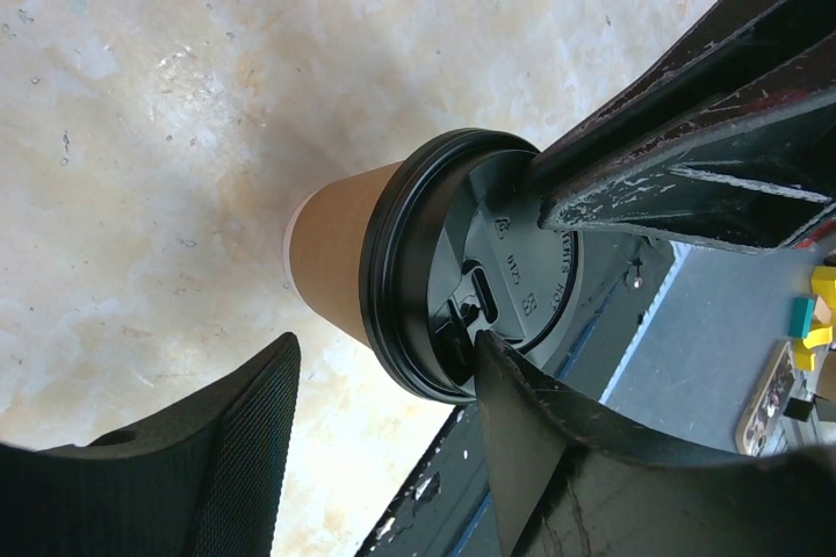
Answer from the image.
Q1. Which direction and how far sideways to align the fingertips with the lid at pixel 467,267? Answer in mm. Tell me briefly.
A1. Just about 23 mm right.

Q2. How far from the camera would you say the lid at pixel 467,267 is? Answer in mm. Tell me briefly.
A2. Close to 142 mm.

